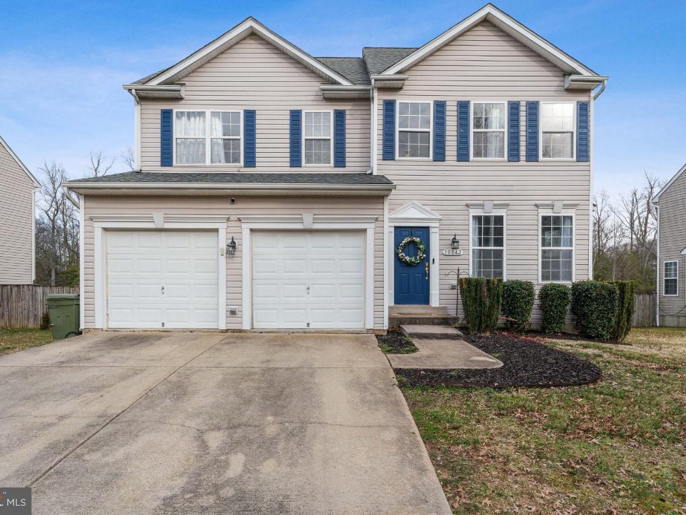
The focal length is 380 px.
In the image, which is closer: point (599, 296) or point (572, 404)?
point (572, 404)

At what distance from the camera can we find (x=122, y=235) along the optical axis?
8.68m

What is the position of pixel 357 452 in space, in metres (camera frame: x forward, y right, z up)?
(3.45, 0.13, -1.77)

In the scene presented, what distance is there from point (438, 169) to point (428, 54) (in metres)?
3.11

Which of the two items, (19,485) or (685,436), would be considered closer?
(19,485)

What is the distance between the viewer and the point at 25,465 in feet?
10.4

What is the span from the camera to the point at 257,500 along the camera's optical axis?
275 centimetres

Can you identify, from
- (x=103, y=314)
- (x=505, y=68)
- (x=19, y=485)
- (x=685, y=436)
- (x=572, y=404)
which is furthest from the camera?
(x=505, y=68)

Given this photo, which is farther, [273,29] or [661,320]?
[661,320]

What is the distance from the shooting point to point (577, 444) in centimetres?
365

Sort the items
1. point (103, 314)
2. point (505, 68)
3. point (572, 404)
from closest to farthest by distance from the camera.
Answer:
point (572, 404) → point (103, 314) → point (505, 68)

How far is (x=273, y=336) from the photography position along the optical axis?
27.2 feet

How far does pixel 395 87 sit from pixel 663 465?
943 centimetres

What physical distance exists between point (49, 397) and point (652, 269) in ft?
107

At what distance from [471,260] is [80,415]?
9.11m

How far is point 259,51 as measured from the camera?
424 inches

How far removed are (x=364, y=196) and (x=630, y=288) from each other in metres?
6.84

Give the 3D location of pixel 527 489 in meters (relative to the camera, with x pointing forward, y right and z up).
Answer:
(2.91, 1.40, -1.76)

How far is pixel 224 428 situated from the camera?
3.89 meters

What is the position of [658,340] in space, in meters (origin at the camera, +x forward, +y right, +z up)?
(10.26, 8.37, -2.19)

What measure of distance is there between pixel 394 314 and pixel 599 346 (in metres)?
4.42

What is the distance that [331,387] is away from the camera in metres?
5.07

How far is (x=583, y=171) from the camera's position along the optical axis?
1047 cm
